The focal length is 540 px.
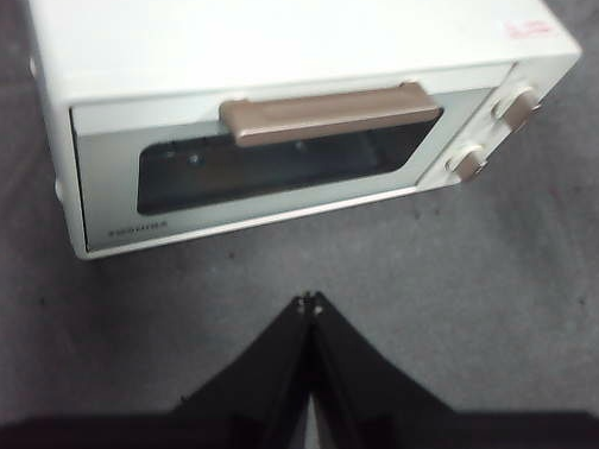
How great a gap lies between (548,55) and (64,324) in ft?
1.299

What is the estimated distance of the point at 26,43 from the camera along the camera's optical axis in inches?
20.30

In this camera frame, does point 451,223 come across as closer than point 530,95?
No

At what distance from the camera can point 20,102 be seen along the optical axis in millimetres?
482

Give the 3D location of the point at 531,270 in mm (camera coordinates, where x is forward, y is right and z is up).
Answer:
(544, 234, -46)

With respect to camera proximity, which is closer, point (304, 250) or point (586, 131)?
point (304, 250)

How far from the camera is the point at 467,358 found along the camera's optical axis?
0.474 m

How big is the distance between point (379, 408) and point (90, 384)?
1.163ft

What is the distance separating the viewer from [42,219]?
43.6cm

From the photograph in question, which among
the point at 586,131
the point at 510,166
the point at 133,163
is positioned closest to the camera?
the point at 133,163

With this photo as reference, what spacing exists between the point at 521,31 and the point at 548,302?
0.905ft

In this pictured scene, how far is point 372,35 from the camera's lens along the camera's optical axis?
0.335m

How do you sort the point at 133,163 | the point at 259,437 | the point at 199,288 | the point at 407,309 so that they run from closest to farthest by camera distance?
the point at 259,437 < the point at 133,163 < the point at 199,288 < the point at 407,309

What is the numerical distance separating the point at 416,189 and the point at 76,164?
320mm

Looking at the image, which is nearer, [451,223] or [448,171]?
[448,171]

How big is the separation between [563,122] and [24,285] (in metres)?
0.631

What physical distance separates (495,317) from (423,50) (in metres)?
0.276

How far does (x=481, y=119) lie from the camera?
1.407ft

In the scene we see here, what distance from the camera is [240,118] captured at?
28.8 cm

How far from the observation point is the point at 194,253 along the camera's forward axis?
0.456 m

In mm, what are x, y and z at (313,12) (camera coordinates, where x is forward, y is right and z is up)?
(331, 8, 132)

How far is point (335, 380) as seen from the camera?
9.0cm

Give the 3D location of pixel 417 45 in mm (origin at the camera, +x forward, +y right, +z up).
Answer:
(341, 76, 115)
